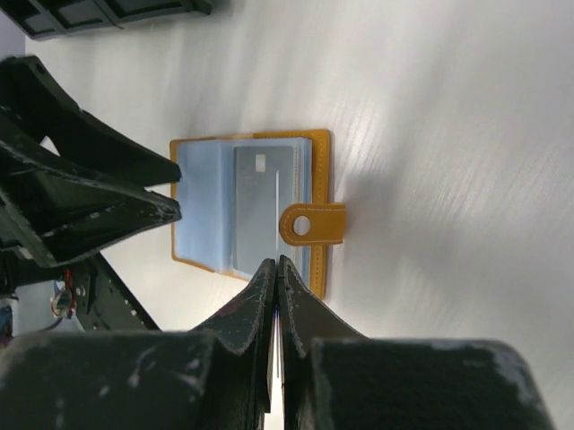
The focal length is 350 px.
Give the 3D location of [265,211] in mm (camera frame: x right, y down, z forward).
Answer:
(-14, -4, 225)

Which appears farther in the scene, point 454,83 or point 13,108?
point 13,108

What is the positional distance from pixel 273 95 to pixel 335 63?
4.8 centimetres

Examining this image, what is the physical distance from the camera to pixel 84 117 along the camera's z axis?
0.781 feet

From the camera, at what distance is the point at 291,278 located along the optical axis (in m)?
0.117

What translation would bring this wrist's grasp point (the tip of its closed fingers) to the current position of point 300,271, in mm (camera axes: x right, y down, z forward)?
(12, 12, 63)

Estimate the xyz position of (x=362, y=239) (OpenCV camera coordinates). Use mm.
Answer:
(41, 12, 192)

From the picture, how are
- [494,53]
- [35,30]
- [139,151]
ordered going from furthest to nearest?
[35,30]
[139,151]
[494,53]

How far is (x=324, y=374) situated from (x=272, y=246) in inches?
7.56

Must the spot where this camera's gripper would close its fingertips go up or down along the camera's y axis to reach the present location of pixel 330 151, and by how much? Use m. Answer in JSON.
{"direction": "up", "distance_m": 0.058}

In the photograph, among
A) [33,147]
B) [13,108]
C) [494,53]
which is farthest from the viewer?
[13,108]

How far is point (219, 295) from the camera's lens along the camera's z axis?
0.925ft

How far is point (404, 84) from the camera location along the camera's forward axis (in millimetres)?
170

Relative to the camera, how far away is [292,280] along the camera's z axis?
11.4 centimetres

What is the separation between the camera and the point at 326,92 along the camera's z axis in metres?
0.199

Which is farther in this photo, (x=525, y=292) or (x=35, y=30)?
(x=35, y=30)

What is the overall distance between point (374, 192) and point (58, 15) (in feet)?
1.194

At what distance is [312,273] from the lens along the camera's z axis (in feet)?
0.694

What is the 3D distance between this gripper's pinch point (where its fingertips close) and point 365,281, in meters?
0.066

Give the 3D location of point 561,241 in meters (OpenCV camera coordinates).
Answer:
(0.107, 0.009, 0.135)

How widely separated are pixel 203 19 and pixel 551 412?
313 mm

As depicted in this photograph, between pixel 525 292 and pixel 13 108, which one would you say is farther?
pixel 13 108

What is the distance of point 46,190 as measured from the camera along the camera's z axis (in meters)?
0.198

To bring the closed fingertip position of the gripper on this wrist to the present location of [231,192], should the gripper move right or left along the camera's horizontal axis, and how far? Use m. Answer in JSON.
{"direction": "left", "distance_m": 0.035}

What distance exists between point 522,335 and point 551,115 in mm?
90

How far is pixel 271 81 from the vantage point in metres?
0.226

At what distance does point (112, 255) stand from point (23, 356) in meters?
0.424
